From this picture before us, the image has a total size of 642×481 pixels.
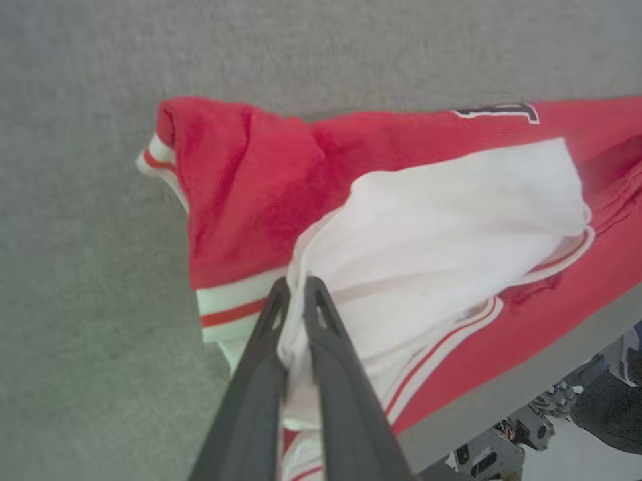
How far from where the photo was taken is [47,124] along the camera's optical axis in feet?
0.380

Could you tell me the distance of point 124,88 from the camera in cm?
12.3

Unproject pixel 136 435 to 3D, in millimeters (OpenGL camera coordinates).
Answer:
(-80, -85, -137)

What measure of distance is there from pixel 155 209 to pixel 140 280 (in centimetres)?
3.0

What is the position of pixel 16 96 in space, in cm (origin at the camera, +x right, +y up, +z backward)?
(-11.4, 5.4, -11.2)

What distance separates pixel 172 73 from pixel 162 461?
168 mm

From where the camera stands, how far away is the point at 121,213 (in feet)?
0.413

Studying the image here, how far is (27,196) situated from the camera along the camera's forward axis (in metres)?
0.115

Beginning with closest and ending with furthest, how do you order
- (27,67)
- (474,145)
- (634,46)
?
(27,67), (474,145), (634,46)

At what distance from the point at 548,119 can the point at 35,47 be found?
0.835 feet

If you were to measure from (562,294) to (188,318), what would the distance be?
0.810 feet

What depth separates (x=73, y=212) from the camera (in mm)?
121

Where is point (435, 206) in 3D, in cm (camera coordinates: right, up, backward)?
(5.1, 1.5, -15.2)

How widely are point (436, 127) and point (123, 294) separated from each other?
0.156 meters

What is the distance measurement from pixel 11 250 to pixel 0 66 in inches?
2.73

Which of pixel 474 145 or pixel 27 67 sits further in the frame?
pixel 474 145

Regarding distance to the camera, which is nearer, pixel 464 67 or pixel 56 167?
pixel 56 167

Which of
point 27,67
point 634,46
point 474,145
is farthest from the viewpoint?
point 634,46

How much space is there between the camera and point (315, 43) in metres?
0.147

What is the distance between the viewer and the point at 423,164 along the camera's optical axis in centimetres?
15.5

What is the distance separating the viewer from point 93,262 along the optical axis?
12.4cm

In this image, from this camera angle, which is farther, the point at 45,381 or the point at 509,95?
the point at 509,95

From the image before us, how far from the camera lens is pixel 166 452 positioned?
0.142 metres
